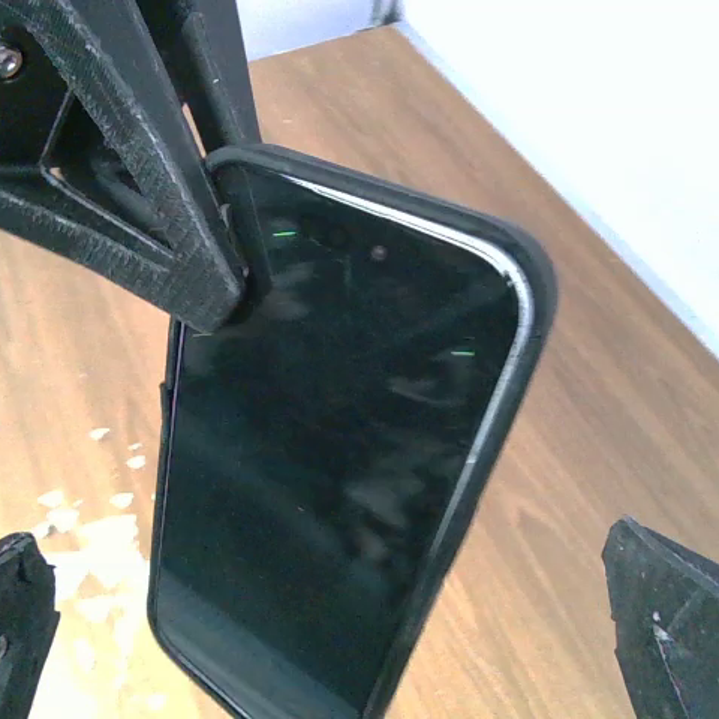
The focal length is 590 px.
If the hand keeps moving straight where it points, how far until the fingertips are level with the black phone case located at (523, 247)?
19 mm.
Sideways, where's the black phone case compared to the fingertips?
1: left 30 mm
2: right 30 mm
2
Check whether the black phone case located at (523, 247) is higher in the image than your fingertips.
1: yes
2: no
1
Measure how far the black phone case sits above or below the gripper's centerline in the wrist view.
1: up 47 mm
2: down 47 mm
1
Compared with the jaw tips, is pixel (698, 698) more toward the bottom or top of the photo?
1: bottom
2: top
1
